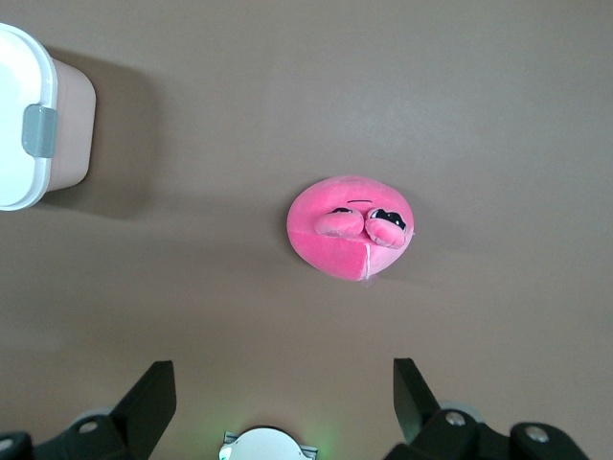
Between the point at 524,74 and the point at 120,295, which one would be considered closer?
the point at 524,74

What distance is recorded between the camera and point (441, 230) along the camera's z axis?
630 millimetres

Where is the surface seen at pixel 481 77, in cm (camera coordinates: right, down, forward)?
(27.1, -24.3, 57.8)

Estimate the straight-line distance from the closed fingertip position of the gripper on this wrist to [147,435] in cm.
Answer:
5.9

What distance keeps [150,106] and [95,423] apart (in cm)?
60.9

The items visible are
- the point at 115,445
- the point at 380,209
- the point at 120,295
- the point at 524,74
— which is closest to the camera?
the point at 115,445

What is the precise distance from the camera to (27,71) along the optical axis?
478mm

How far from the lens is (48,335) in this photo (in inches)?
28.03

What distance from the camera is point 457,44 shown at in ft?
1.872

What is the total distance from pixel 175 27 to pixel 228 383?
2.083 ft

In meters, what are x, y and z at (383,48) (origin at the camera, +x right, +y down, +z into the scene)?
(0.117, -0.287, 0.578)

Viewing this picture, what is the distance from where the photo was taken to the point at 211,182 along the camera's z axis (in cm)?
63.6

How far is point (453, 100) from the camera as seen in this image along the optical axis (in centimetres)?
58.7

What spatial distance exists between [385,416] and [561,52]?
689 millimetres

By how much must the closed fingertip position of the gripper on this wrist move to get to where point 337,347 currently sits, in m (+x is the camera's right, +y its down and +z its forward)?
(0.064, 0.154, 0.519)

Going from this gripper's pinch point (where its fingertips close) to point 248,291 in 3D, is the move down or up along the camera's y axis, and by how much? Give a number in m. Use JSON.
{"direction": "down", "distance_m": 0.049}

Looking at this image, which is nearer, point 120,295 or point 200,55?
point 200,55

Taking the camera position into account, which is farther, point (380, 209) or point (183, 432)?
point (183, 432)

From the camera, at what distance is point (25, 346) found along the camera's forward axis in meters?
0.720

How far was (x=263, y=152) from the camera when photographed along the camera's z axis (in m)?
0.621

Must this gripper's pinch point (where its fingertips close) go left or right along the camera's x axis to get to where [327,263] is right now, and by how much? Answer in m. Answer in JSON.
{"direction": "right", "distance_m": 0.037}

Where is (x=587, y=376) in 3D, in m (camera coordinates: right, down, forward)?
(0.505, 0.262, 0.665)

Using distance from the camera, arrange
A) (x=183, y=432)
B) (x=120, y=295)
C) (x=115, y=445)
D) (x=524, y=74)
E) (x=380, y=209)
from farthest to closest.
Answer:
(x=183, y=432), (x=120, y=295), (x=524, y=74), (x=380, y=209), (x=115, y=445)

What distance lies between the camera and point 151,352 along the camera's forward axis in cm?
70.7

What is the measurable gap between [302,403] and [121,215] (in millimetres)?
486

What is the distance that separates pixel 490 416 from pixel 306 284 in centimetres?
43.2

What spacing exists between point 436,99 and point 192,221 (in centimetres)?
45.7
